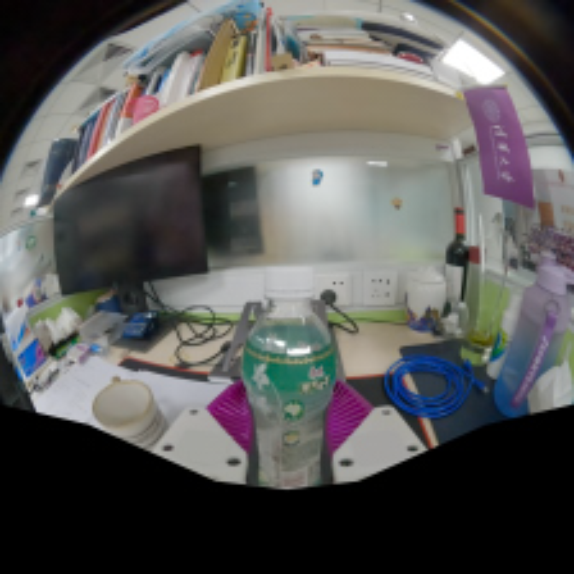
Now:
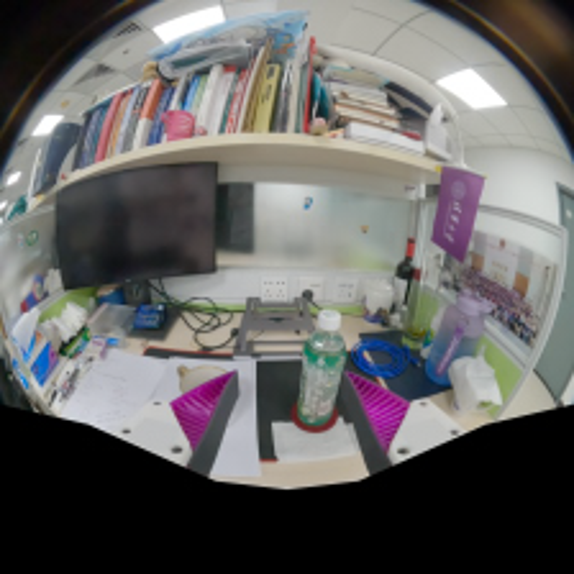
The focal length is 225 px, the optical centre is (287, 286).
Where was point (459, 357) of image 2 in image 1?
[547, 370]
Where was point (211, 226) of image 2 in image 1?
[197, 216]
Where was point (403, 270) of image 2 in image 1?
[456, 253]
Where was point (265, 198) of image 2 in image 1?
[266, 181]
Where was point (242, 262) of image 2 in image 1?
[245, 261]
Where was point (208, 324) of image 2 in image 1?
[200, 336]
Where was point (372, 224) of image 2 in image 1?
[406, 196]
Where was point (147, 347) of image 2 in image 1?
[126, 357]
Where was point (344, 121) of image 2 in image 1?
[321, 57]
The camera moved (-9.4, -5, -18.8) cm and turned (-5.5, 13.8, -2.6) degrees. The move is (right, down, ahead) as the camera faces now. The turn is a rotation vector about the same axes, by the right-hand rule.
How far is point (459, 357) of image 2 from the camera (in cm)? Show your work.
Same point in image 1: (547, 370)
Lens distortion: too large to triangulate
Depth by eye ≈ 35.0 cm
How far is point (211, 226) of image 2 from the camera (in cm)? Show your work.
Same point in image 1: (197, 216)
Lens distortion: too large to triangulate
Depth by eye ≈ 58.2 cm
